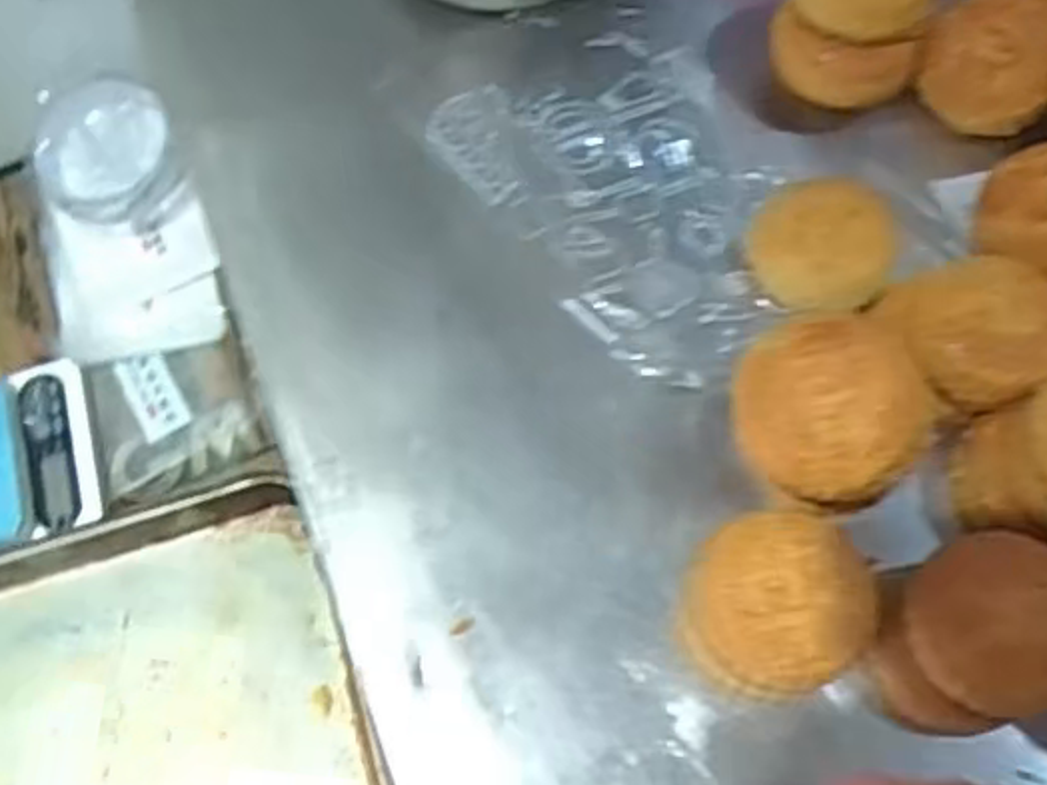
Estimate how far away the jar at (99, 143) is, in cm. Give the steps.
Endpoints: (31, 165), (182, 165)
Actual span ≈ 11.4 cm
Span in pixels = 182 − 31 = 151 px
Focal length ≈ 1150 px
Depth = focal length × actual span / span in pixels = 1150 × 11.4 / 151 = 86.8 cm
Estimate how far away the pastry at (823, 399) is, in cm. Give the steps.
Endpoints: (730, 411), (939, 411)
Actual span ≈ 8.0 cm
Span in pixels = 939 − 730 = 209 px
Depth = focal length × actual span / span in pixels = 1150 × 8.0 / 209 = 44.0 cm
